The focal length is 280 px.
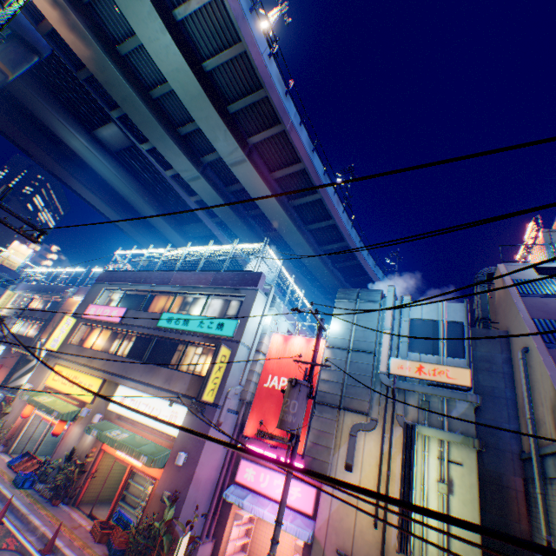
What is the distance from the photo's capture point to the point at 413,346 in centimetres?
1215

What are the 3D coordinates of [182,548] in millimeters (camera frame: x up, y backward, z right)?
(-9035, -9281, -3176)

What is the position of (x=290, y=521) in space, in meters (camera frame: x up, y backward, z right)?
(-9.23, -10.53, 0.48)

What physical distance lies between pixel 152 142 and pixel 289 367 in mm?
21490

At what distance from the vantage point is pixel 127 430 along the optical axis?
13.7m

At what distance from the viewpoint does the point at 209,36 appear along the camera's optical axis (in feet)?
55.8

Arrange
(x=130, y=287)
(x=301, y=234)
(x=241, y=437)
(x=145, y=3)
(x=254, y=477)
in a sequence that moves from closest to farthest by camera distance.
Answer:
(x=254, y=477) < (x=241, y=437) < (x=145, y=3) < (x=130, y=287) < (x=301, y=234)

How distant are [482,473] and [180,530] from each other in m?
11.9

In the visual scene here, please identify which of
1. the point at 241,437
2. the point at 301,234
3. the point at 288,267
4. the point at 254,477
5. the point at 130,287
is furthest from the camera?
the point at 288,267

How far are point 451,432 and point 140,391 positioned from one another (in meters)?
14.4

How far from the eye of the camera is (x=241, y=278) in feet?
52.7

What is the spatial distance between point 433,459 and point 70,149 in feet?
134

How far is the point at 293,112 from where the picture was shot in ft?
70.2

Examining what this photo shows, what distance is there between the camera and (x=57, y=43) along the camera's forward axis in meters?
20.0

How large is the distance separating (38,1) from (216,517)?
29.2m

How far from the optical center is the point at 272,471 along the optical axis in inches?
476

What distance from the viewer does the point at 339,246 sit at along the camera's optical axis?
100ft

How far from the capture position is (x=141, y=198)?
32.9 meters

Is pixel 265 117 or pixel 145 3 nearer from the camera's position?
pixel 145 3

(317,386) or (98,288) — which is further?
(98,288)

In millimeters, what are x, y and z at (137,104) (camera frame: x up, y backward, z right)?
(12800, -20531, -10362)

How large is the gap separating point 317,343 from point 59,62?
30.2m

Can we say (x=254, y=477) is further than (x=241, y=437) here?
No
